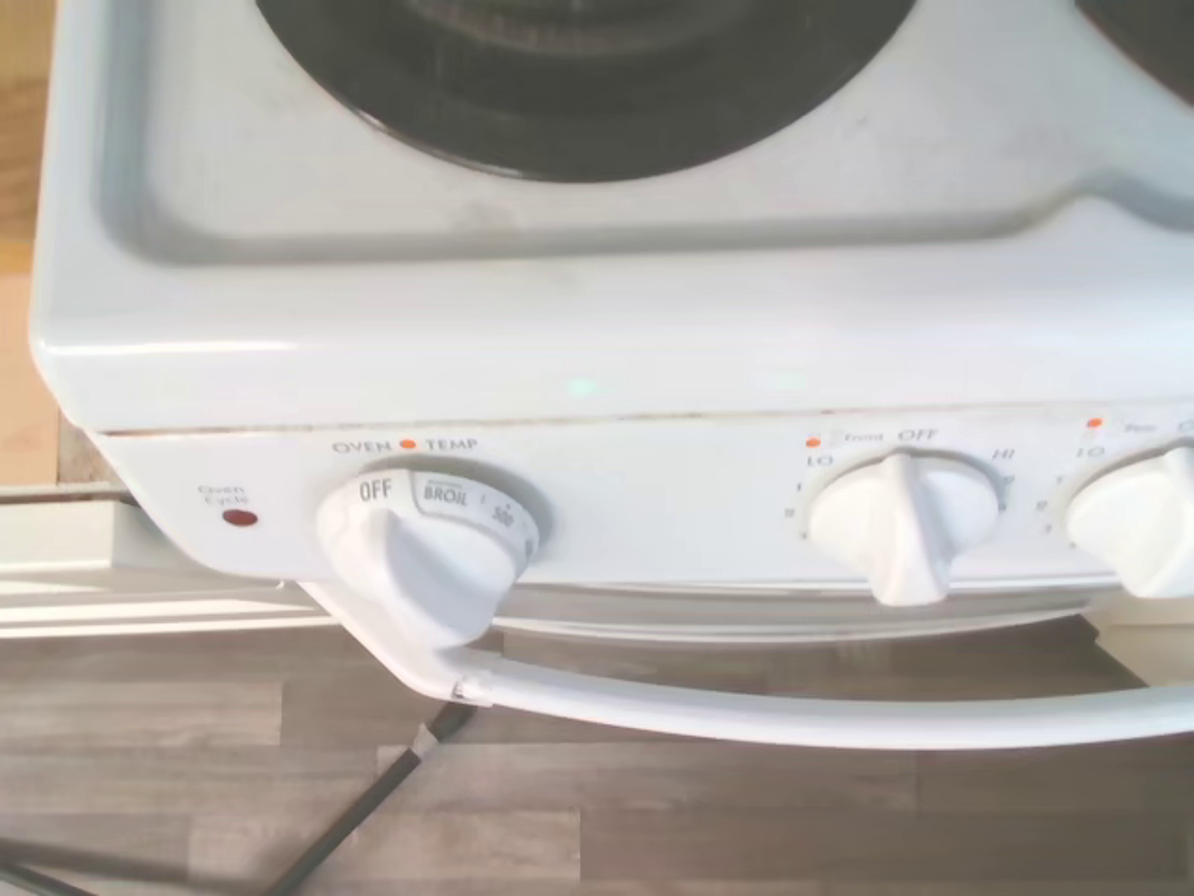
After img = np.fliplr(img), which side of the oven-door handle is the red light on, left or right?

Right.

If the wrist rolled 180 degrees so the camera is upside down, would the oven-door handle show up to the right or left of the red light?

Left.

